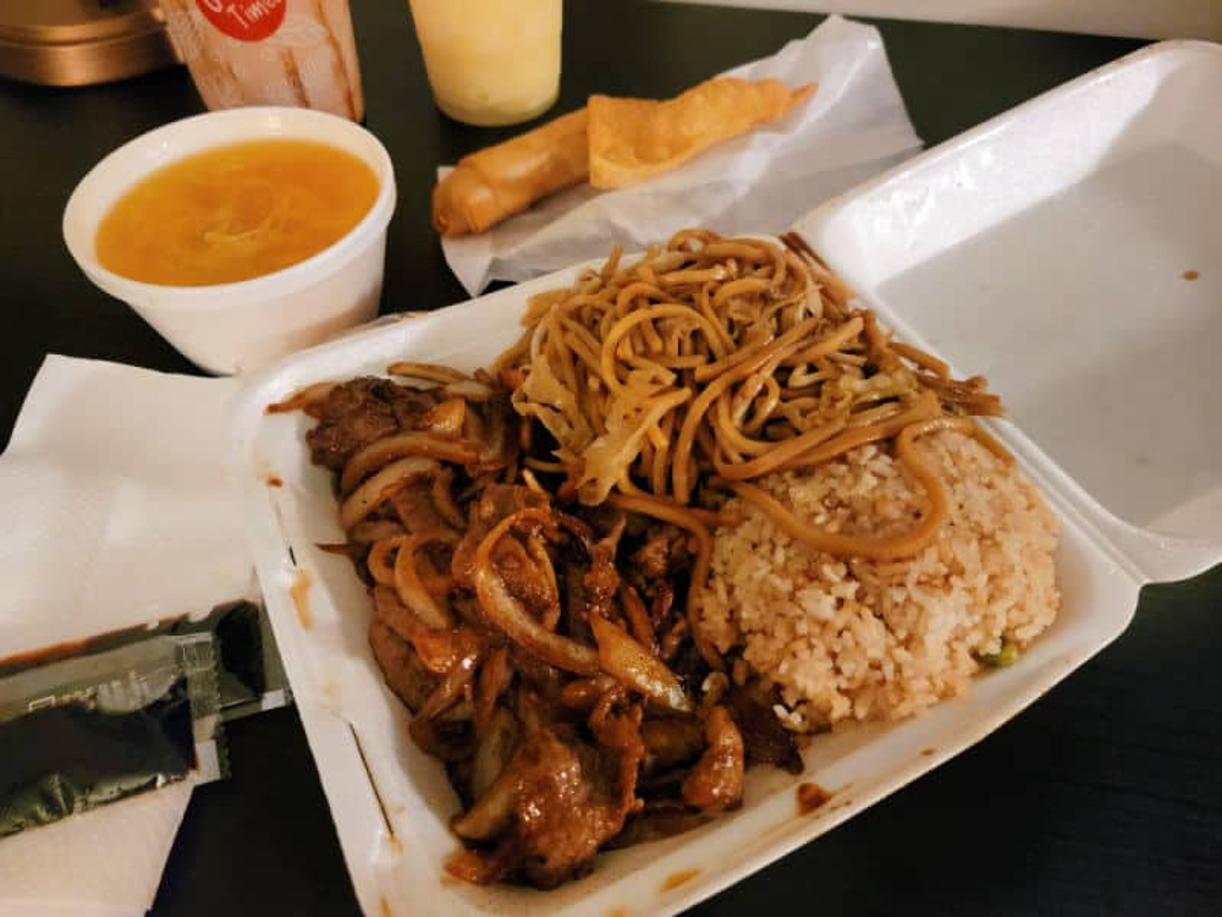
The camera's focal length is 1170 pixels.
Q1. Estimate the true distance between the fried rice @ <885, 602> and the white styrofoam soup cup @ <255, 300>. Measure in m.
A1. approx. 0.212 m

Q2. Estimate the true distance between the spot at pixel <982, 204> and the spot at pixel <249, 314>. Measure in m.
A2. approx. 0.289 m

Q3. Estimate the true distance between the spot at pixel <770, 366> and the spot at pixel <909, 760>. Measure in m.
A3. approx. 0.119 m

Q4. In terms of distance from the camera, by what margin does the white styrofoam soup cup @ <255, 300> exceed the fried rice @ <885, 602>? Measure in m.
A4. approx. 0.064 m

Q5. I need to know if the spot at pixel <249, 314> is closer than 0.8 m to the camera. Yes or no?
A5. yes

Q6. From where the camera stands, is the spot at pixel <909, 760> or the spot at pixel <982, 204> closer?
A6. the spot at pixel <909, 760>

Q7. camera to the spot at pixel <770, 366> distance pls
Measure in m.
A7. approx. 0.342 m

